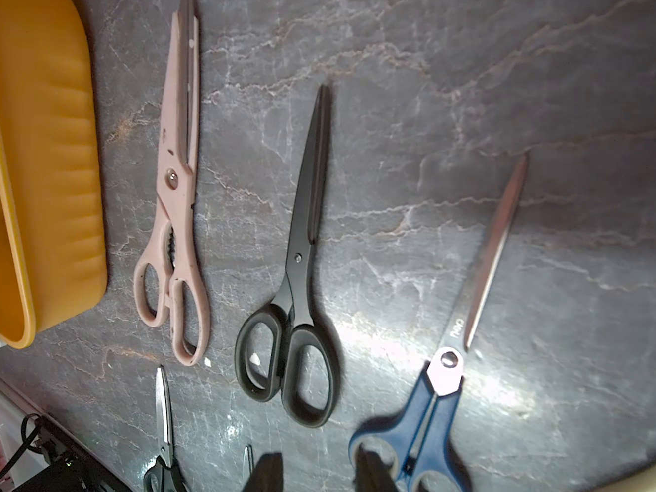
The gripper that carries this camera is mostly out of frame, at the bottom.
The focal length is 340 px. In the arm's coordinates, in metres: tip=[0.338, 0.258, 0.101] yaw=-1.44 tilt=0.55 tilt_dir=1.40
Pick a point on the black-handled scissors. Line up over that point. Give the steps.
Black-handled scissors: pixel (285, 314)
Spot straight below the gripper: (405, 343)
Gap right in the image ≈ -0.068 m
Gap up in the image ≈ 0.003 m
Image right, in the arm's axes = (cos(yaw), sin(yaw)) = (cos(-1.44), sin(-1.44)) = (0.130, -0.991)
Image up, in the arm's axes = (-sin(yaw), cos(yaw)) = (0.991, 0.130)
Move = gap right * image right + gap up * image up = -0.068 * (0.130, -0.991) + 0.003 * (0.991, 0.130) = (-0.006, 0.068) m
Target = tip + move = (0.338, 0.258) + (-0.006, 0.068) = (0.332, 0.326) m
Distance to move = sqrt((-0.006)^2 + 0.068^2) = 0.068 m
Lined up before moving (within 0.02 m)? 0.068 >= 0.02, so no
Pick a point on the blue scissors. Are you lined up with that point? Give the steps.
Blue scissors: pixel (417, 434)
Spot straight below the gripper: (405, 343)
Gap right in the image ≈ 0.011 m
Gap up in the image ≈ -0.044 m
Image right, in the arm's axes = (cos(yaw), sin(yaw)) = (cos(-1.44), sin(-1.44)) = (0.130, -0.991)
Image up, in the arm's axes = (-sin(yaw), cos(yaw)) = (0.991, 0.130)
Move = gap right * image right + gap up * image up = 0.011 * (0.130, -0.991) + (-0.044) * (0.991, 0.130) = (-0.042, -0.017) m
Target = tip + move = (0.338, 0.258) + (-0.042, -0.017) = (0.296, 0.241) m
Distance to move = sqrt((-0.042)^2 + (-0.017)^2) = 0.045 m
Lined up (within 0.02 m)? 0.045 >= 0.02, so no
